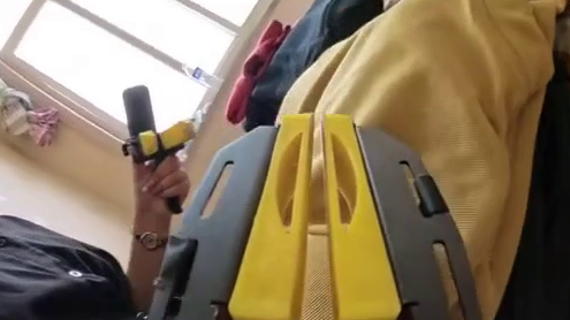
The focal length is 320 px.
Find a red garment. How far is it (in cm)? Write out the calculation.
Position in the image: (266, 46)
Opposite edges: (228, 121), (279, 22)
Size in the image = √((279 - 228)² + (121 - 22)²) = 111 px
Real size ≈ 31.5 cm
Distance = focal length × real size / size in the image = 320 × 31.5 / 111 = 90.8 cm
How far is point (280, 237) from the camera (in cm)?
7.4
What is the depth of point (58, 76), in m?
1.482
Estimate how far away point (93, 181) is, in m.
1.367
